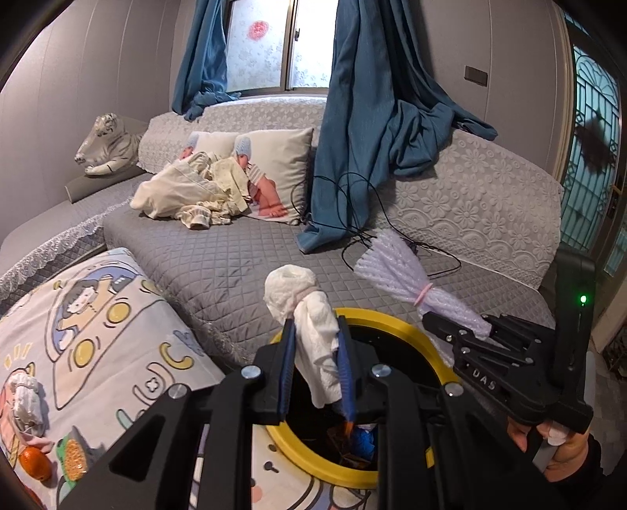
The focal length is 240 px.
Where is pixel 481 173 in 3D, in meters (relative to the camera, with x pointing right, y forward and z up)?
(0.605, 0.666, 0.336)

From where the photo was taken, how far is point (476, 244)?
73.1cm

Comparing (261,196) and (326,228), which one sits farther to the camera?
(261,196)

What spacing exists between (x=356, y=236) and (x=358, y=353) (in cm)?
76.1

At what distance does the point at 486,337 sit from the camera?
158 millimetres

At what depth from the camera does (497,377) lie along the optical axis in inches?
3.99

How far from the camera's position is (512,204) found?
2.060 ft

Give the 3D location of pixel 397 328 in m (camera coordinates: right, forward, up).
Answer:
(0.132, 0.360, -0.098)

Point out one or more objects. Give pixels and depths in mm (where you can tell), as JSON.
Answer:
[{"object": "white tiger toy", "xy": [106, 145]}, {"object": "cartoon cushion", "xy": [98, 333]}, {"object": "yellow-rimmed bin", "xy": [407, 325], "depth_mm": 360}, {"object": "crumpled white paper towel", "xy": [309, 314], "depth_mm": 116}, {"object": "orange peel", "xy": [35, 465]}]

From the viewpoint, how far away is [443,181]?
726 mm

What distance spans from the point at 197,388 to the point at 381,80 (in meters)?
1.067

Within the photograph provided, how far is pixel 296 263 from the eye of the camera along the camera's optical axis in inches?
25.61

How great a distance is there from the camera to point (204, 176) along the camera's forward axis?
0.860 metres

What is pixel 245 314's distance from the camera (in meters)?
0.509

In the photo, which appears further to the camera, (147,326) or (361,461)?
(361,461)

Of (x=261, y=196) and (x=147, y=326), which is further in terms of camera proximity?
(x=261, y=196)

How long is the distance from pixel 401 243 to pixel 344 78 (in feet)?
2.885

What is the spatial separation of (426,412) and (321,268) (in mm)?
585
